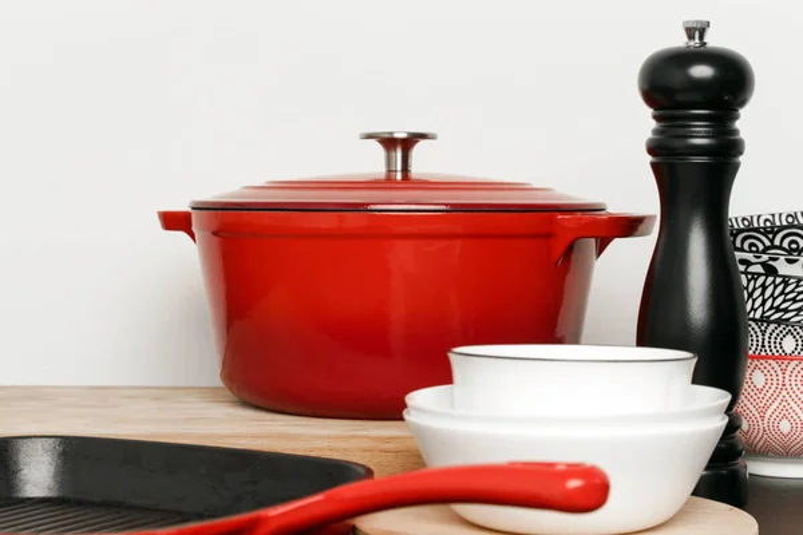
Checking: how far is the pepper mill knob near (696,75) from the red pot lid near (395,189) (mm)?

191 millimetres

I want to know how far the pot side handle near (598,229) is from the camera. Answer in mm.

1105 millimetres

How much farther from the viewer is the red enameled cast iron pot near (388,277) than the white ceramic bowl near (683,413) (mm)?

187 millimetres

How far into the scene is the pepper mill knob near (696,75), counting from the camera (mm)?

1035 millimetres

